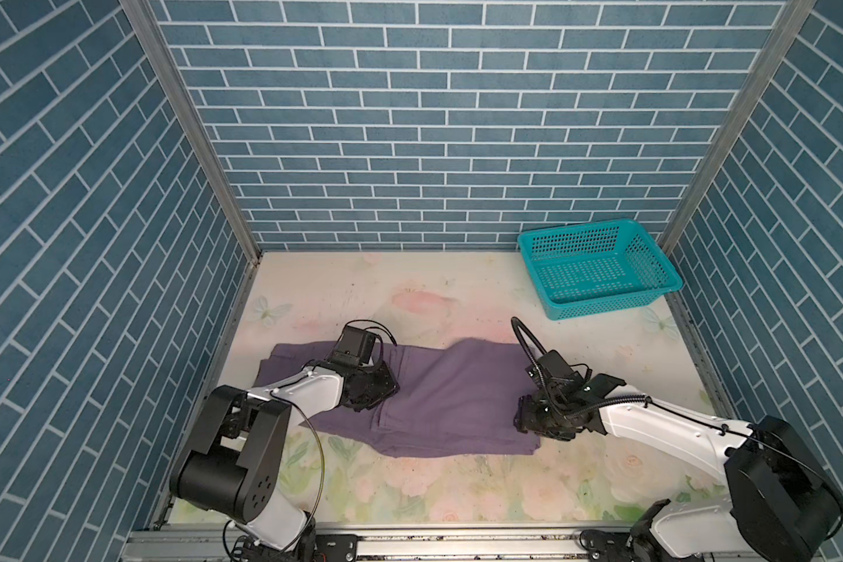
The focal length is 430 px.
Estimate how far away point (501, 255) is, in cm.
124.7
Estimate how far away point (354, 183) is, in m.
1.095
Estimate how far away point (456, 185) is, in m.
1.099
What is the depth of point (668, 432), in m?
0.522
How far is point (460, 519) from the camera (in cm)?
79.8
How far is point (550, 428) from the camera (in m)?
0.758
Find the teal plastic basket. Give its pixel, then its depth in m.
(580, 269), 1.199 m
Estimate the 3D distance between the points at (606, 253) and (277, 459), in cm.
102.4
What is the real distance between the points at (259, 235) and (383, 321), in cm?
47.1
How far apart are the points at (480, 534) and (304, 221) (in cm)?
88.3
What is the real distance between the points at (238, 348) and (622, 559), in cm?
91.7
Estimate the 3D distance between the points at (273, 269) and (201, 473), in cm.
82.4
